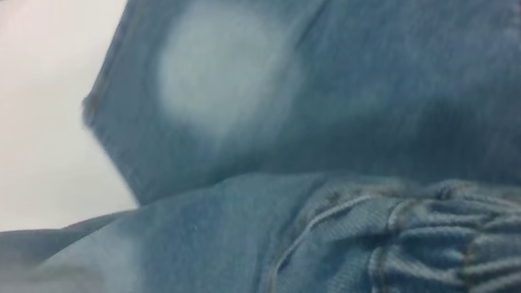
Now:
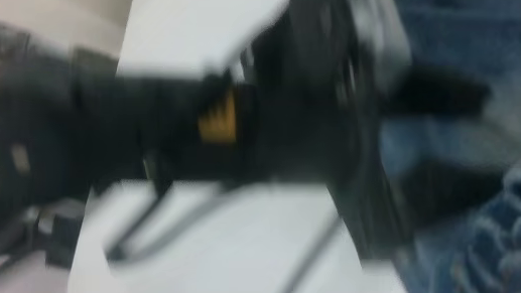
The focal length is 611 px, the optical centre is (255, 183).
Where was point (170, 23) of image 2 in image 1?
out of view
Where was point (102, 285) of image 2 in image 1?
out of view
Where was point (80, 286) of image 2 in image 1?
out of view
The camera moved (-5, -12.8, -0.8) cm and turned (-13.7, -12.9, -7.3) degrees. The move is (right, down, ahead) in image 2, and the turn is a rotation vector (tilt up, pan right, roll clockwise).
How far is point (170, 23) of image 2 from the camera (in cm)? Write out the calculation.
Match in image 1: out of view, so can't triangulate
Depth by eye: about 85.8 cm
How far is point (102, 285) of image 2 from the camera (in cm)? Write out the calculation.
Match in image 1: out of view, so can't triangulate
Depth by eye: about 92.1 cm
